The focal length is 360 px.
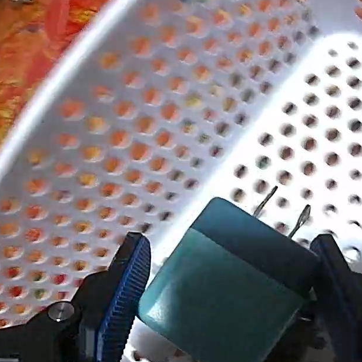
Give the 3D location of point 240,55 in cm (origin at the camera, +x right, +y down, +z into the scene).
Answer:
(2.9, -6.4, 17.3)

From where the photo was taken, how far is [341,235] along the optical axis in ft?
0.573

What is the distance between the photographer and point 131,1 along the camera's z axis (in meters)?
0.120

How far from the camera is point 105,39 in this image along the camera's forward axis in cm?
12.3

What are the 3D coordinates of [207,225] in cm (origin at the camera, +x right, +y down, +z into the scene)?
(0.7, 1.3, 10.4)

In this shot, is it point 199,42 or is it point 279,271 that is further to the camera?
point 199,42

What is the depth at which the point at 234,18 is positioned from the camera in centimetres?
15.5

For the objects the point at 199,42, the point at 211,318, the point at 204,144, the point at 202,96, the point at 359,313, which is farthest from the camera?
the point at 204,144

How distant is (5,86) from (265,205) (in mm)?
324

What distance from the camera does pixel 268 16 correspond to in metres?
0.167

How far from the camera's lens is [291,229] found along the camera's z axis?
187 mm

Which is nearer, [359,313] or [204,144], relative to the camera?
[359,313]

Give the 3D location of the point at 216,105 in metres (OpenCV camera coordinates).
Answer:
(0.018, -0.040, 0.186)

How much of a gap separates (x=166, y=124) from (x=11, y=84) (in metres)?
0.276

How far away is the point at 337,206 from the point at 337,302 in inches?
4.34

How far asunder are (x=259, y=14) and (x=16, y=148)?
0.420ft

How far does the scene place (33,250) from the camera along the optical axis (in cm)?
16.1

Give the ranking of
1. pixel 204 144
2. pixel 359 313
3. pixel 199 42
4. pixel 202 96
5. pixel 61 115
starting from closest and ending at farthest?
1. pixel 359 313
2. pixel 61 115
3. pixel 199 42
4. pixel 202 96
5. pixel 204 144

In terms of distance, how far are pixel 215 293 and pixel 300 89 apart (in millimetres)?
152

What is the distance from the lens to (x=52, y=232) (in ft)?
0.539

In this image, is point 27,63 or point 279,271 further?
point 27,63

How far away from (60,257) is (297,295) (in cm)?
12.7

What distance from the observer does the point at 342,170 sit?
18.1 cm
